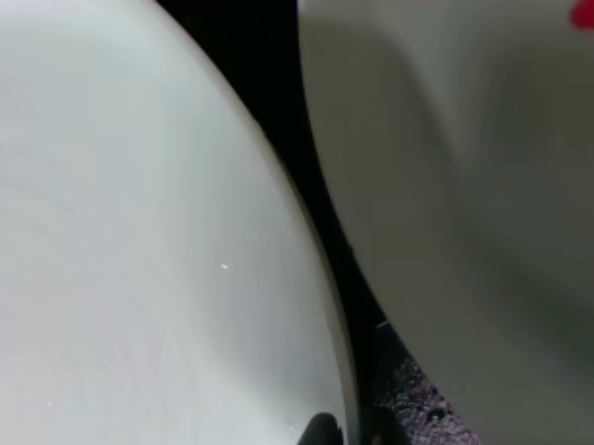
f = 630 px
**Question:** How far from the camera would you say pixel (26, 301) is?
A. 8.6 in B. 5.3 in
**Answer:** B

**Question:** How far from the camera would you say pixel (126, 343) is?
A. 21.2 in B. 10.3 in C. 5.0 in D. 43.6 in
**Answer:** C

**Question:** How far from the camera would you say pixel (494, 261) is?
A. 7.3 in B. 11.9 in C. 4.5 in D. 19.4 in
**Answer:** C

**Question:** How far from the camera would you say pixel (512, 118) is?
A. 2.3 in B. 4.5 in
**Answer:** B

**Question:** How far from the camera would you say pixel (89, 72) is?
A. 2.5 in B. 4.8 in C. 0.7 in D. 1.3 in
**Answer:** B

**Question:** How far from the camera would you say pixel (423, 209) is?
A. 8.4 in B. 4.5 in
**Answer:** B

